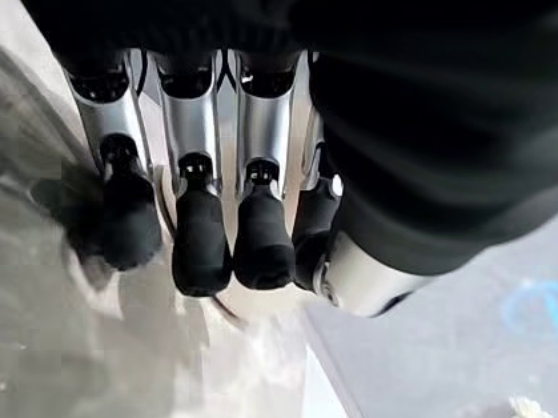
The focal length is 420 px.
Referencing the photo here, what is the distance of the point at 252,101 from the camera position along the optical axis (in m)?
0.11

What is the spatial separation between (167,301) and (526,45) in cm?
11.6

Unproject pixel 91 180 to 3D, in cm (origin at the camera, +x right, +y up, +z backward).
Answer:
(-5.2, 0.8, -11.1)

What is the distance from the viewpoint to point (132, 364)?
0.10 m

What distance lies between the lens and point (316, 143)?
14.7 cm

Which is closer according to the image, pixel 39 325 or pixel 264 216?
pixel 39 325

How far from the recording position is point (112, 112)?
10.3cm

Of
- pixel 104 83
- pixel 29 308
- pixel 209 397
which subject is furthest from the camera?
pixel 209 397

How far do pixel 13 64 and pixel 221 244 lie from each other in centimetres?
7.1

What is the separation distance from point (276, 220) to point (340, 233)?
2.9 cm

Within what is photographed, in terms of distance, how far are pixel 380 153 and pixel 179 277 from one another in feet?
0.21

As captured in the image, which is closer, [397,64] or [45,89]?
[397,64]

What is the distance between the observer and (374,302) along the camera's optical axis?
0.10 meters

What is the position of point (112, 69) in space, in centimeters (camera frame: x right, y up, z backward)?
(-3.8, 3.1, -9.2)

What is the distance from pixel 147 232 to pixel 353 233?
5.9cm

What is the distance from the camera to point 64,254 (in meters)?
0.09

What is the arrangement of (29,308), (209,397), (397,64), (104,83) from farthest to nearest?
(209,397) → (104,83) → (29,308) → (397,64)

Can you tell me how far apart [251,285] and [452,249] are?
0.06 metres

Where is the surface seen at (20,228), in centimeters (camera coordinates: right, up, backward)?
(-5.1, -0.4, -7.8)

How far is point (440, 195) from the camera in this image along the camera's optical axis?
61 millimetres

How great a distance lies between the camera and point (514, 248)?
1.523 ft

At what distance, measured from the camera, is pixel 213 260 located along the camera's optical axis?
107 millimetres

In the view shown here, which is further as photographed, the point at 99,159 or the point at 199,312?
the point at 199,312
